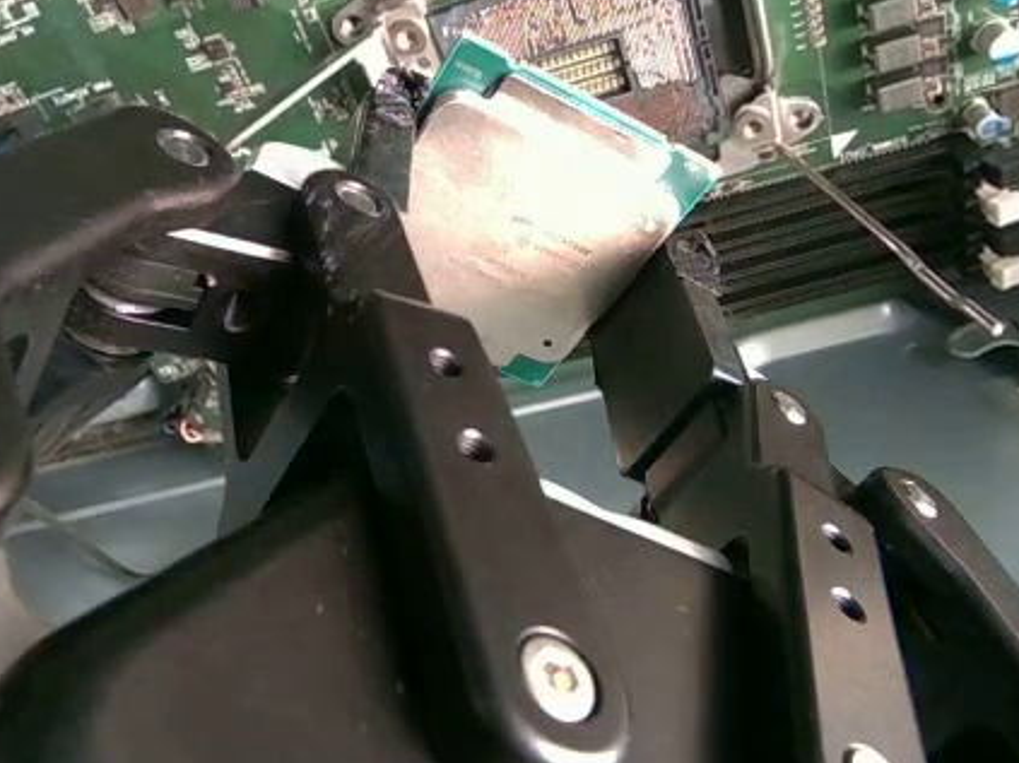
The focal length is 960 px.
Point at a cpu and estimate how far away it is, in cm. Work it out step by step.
Pixel: (533, 213)
Endpoints: (417, 95), (626, 284)
Span in pixels = sqrt((626 - 417)^2 + (284 - 95)^2) = 282 px
Real span ≈ 4.5 cm
Depth = focal length * real span / span in pixels = 960 * 4.5 / 282 = 15.3 cm
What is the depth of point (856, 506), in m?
0.113
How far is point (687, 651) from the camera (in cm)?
8.1
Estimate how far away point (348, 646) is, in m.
0.066
